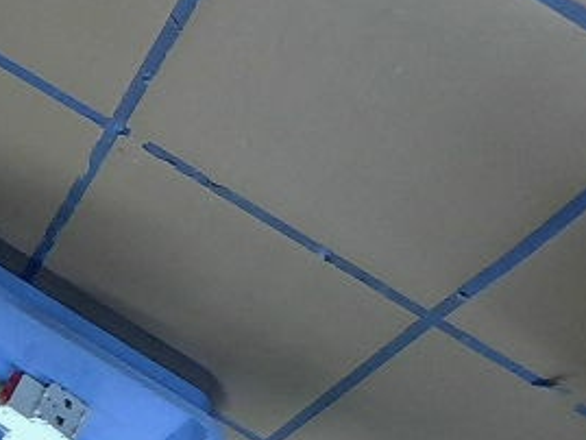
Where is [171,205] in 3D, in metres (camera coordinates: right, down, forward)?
(-0.081, -0.009, 0.671)

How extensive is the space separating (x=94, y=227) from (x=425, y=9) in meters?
0.310

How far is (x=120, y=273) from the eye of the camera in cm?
74.2

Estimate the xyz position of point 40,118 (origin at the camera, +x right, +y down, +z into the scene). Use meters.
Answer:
(-0.164, -0.065, 0.647)

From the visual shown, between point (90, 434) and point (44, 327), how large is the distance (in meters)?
0.184

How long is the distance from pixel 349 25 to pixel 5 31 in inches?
8.55

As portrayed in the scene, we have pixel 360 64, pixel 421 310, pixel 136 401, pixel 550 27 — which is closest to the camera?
pixel 550 27

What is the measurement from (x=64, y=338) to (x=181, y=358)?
0.093 meters

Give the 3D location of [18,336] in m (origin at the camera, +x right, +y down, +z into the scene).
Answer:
(-0.231, 0.099, 0.848)

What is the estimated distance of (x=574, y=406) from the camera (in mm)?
702

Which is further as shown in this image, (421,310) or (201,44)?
(421,310)

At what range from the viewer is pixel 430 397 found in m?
0.741

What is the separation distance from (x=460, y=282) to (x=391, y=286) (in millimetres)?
45

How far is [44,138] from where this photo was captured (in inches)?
25.89

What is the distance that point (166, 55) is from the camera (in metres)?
0.576

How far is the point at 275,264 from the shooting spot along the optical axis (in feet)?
2.248

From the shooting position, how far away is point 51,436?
2.902ft

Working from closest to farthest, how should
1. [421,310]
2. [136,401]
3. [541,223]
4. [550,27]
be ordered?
[550,27], [541,223], [421,310], [136,401]

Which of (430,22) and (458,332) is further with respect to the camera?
(458,332)

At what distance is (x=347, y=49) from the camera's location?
539 millimetres

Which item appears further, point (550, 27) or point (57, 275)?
point (57, 275)

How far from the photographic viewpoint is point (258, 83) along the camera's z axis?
0.574m

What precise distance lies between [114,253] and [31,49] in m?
0.182
